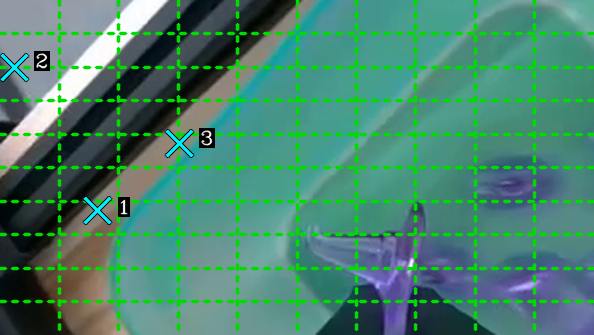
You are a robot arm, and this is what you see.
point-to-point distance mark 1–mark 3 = 0.04 m
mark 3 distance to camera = 0.19 m
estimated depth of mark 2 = 1.35 m
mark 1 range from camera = 0.20 m
